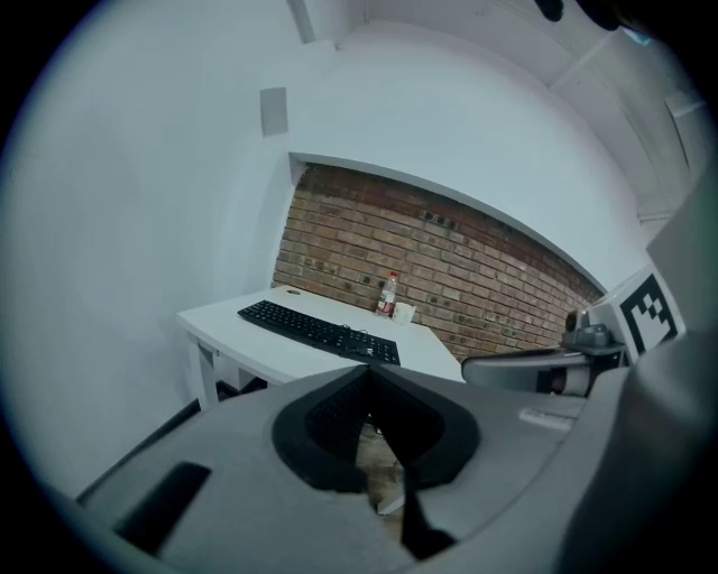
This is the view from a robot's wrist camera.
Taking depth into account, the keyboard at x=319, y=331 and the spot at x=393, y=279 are 44 cm apart.
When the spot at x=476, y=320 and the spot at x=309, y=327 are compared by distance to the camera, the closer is the spot at x=309, y=327.
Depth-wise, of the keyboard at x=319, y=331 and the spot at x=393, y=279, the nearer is the keyboard at x=319, y=331.
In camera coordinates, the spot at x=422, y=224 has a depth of 80 cm.
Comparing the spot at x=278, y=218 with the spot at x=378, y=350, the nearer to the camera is the spot at x=378, y=350.
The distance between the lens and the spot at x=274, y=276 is 87 cm.
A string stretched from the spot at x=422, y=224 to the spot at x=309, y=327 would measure 72 cm.
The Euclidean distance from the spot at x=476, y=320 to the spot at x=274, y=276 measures 114 cm.
